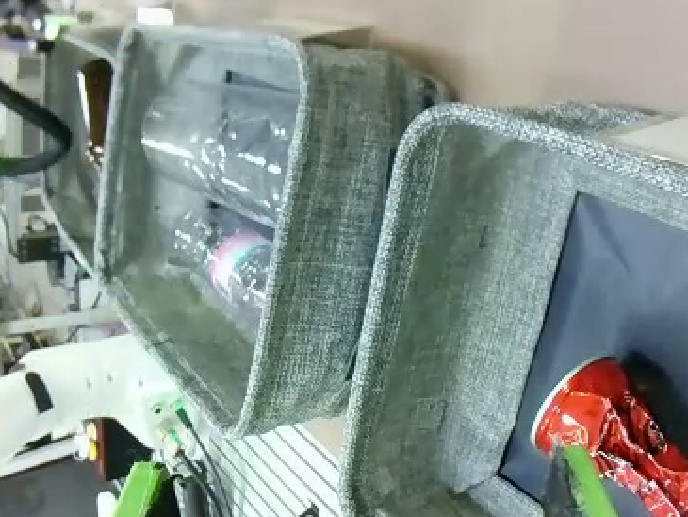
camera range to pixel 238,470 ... 34 inches
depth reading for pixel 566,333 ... 12 inches
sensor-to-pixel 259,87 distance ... 20 inches
